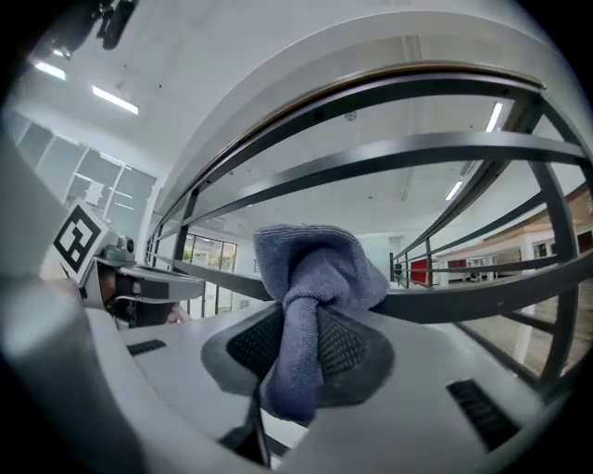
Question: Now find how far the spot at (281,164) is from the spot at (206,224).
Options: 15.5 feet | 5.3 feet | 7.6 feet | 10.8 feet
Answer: 15.5 feet

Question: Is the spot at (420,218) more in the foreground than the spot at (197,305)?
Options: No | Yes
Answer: Yes

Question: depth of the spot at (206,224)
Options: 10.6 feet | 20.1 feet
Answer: 20.1 feet

